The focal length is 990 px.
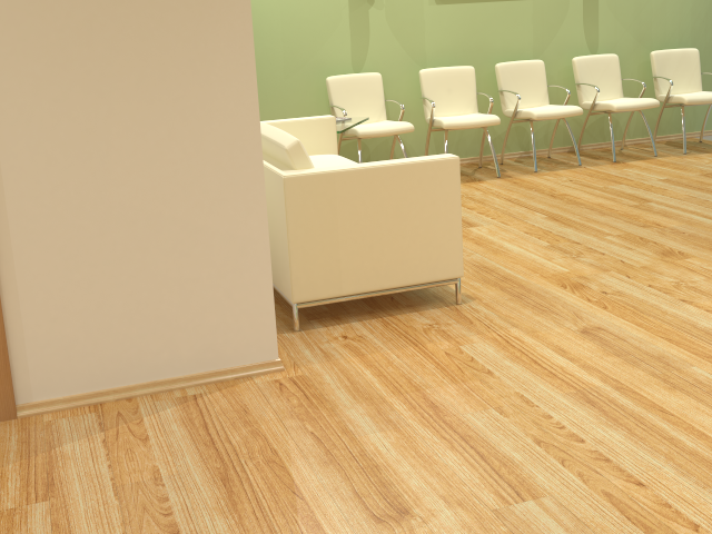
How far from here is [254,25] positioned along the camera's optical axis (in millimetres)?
7856

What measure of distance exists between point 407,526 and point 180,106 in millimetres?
1820

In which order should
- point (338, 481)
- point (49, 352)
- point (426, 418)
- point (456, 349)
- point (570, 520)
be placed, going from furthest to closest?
point (456, 349)
point (49, 352)
point (426, 418)
point (338, 481)
point (570, 520)

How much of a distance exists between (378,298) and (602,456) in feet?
6.50

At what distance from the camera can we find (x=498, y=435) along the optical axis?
344cm

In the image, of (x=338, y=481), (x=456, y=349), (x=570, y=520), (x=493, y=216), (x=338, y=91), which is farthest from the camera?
(x=338, y=91)

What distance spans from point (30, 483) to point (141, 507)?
0.46 meters

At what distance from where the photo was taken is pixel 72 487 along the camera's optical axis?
3279mm

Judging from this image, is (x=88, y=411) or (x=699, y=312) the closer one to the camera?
(x=88, y=411)

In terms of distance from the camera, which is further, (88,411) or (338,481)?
(88,411)

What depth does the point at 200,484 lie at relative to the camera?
10.6ft

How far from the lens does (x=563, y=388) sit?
12.5ft

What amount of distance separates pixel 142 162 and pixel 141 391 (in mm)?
914

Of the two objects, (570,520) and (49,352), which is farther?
(49,352)

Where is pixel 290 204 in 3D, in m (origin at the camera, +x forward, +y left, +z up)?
(4.46, 0.29, 0.28)

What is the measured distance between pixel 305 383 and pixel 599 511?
145cm

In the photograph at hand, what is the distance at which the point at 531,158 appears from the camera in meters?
8.81

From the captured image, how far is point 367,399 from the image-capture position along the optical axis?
3814 mm

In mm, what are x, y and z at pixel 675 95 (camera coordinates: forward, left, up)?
(8751, -2887, 1550)

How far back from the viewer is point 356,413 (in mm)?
3701

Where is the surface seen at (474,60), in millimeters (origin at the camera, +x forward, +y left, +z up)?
(8538, -1038, 1808)

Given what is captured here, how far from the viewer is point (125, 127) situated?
3.73 m

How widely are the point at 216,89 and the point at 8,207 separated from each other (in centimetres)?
88
